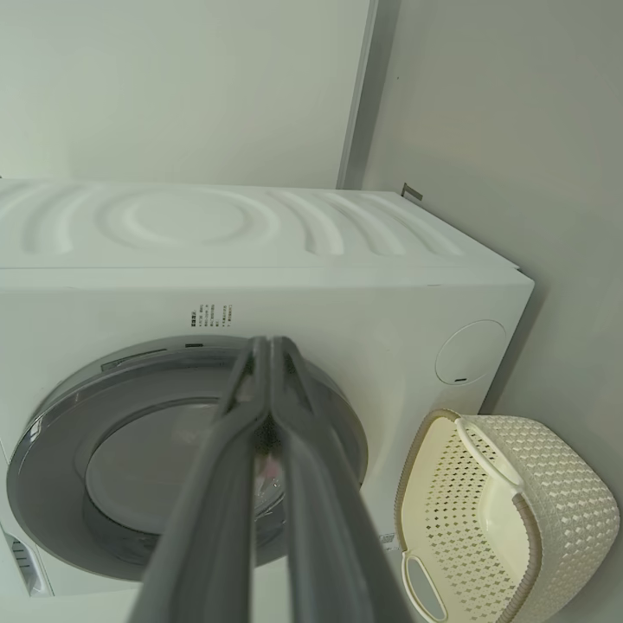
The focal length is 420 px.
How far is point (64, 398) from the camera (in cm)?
49.0
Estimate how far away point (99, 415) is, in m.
0.511
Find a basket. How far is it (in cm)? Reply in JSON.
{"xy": [574, 484], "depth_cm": 46.4}
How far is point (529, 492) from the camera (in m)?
0.454
